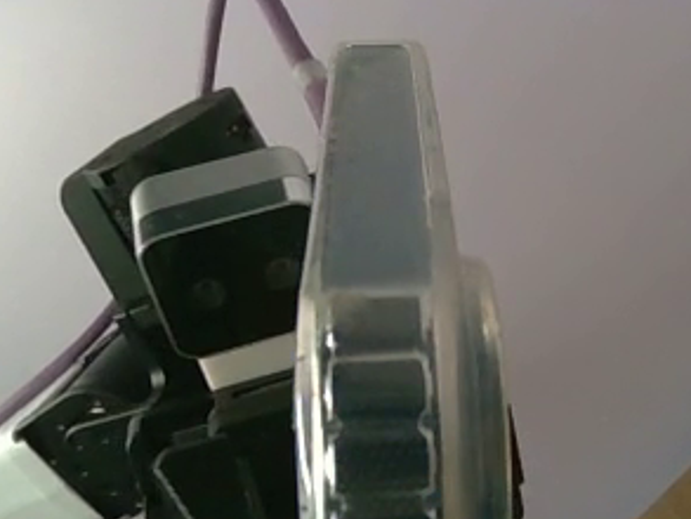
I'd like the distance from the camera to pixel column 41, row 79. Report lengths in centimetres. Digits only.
78.2

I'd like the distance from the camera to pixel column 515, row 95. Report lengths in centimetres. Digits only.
77.4

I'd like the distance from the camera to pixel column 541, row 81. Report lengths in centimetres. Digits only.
77.1

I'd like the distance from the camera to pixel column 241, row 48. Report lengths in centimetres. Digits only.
77.2

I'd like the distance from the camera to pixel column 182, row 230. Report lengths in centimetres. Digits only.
21.1

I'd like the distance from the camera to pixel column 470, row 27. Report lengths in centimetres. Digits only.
76.4

